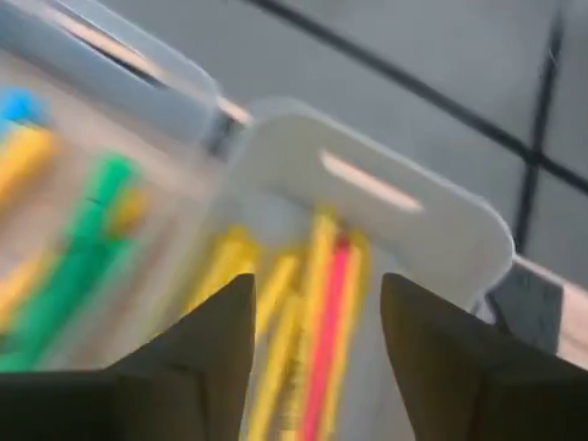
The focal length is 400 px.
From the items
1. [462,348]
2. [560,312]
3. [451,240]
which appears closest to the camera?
[462,348]

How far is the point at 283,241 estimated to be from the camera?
232 millimetres

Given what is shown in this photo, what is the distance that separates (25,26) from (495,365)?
0.240 metres

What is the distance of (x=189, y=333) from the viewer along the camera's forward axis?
69 mm

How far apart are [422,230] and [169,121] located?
148mm

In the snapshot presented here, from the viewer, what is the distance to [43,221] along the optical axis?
201 mm

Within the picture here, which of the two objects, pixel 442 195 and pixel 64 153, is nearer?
pixel 442 195

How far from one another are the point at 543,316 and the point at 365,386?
12.2 cm

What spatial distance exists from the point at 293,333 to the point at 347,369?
3.9 centimetres

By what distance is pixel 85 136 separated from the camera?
0.710ft

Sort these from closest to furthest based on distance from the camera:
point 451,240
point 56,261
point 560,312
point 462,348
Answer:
1. point 462,348
2. point 56,261
3. point 451,240
4. point 560,312

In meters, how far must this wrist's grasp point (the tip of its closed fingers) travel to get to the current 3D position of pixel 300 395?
0.116

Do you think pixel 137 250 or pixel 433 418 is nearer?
pixel 433 418

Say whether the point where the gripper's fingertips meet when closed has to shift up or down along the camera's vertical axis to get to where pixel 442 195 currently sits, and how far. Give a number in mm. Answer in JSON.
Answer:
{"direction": "up", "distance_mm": 31}

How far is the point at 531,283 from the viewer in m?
0.253

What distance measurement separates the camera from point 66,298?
0.171 metres

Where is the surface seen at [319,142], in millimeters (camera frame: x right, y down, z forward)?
(11, -35, 181)

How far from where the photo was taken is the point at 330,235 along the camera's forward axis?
0.232 m

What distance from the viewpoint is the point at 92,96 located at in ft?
0.727

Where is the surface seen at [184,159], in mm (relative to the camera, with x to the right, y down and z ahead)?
(-63, -35, 227)

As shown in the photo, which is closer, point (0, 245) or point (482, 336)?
point (482, 336)

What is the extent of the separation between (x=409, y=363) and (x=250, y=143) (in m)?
0.115

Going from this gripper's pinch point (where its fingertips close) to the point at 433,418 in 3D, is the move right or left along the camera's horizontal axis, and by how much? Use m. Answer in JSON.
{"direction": "right", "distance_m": 0.020}

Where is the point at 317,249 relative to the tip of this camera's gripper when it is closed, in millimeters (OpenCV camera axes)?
(6, -3, 118)

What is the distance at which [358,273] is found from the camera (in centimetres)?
23.2

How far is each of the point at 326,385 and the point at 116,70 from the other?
193 millimetres

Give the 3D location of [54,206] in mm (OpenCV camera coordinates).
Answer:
(-125, -7, 204)
